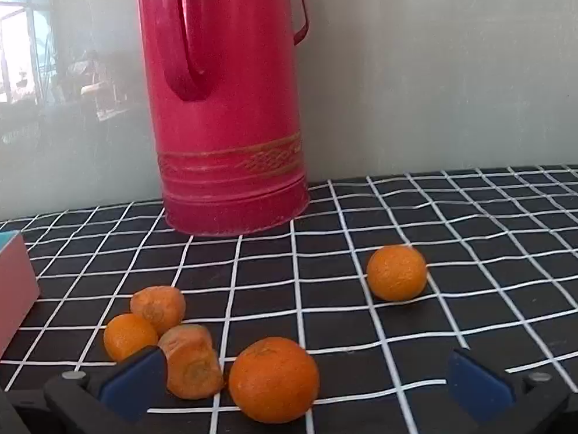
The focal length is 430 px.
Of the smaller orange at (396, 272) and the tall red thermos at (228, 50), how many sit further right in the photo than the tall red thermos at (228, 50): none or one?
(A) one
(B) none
(A) one
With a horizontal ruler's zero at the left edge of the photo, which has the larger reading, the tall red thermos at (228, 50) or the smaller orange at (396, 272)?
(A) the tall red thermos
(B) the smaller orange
(B) the smaller orange
